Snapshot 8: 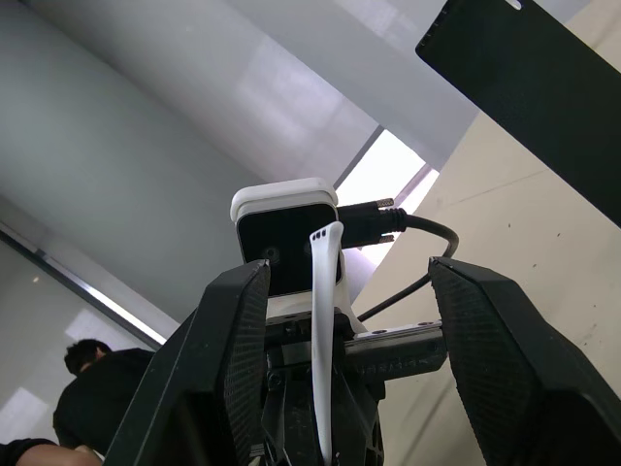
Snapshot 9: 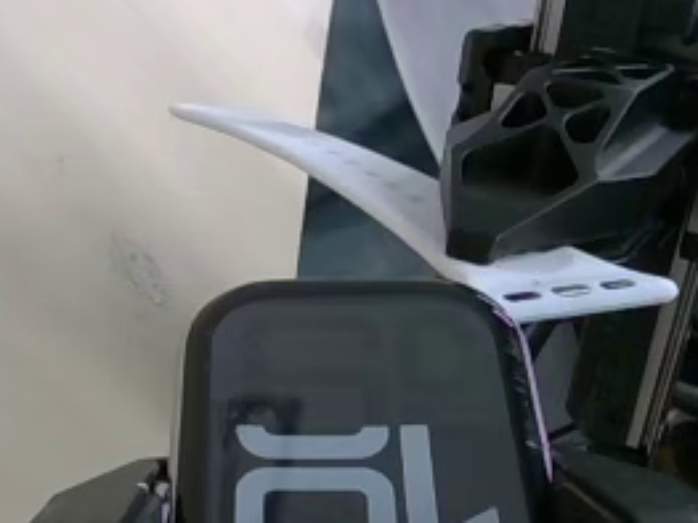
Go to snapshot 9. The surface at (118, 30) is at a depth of 38.0 centimetres.
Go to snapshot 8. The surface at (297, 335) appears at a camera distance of 14.4 centimetres.
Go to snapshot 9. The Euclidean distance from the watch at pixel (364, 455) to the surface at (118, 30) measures 31.6 centimetres.
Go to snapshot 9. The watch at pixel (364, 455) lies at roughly 9.3 centimetres from the camera.
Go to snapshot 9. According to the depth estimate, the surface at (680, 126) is 17.2 centimetres from the camera.
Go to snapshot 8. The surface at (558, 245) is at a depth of 28.5 centimetres.
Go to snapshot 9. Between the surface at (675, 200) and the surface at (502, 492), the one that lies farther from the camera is the surface at (675, 200).
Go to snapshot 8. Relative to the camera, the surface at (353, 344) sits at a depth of 15.3 centimetres.
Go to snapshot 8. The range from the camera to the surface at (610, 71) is 15.7 centimetres.
